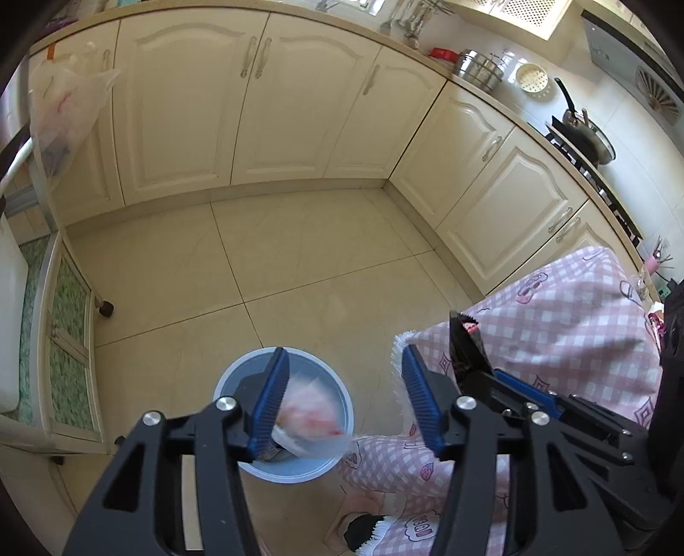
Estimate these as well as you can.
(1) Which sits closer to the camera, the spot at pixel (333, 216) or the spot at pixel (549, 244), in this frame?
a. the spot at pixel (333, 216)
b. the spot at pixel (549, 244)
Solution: b
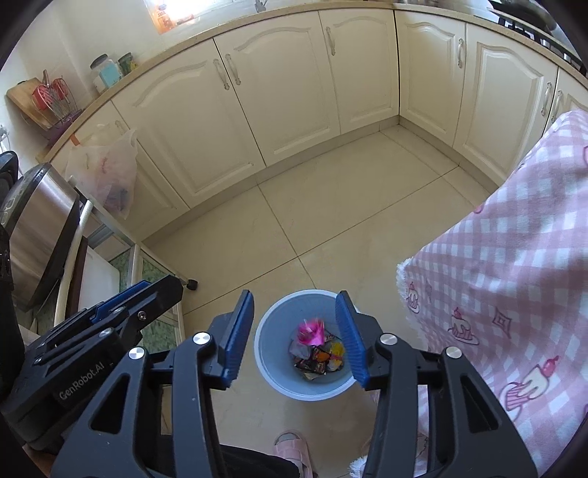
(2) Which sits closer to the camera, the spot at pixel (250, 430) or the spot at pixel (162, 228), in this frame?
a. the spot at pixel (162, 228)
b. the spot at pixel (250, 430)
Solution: b
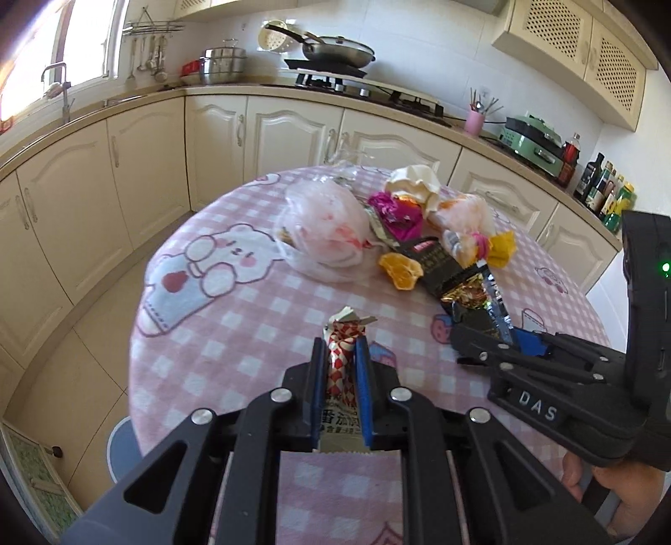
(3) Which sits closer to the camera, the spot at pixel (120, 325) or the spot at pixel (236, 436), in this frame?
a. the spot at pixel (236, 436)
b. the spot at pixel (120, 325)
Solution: a
